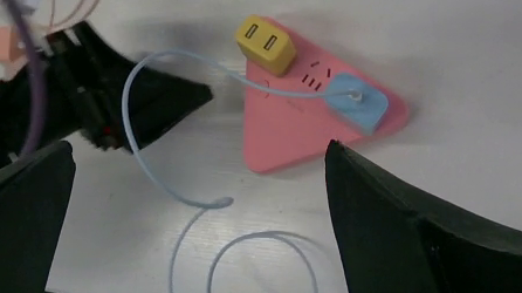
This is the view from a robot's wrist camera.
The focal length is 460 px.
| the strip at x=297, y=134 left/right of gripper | right |
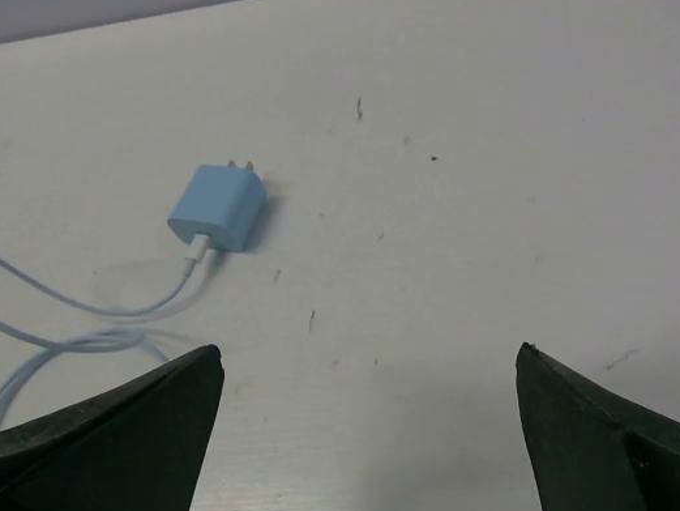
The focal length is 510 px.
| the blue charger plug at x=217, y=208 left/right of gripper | left |
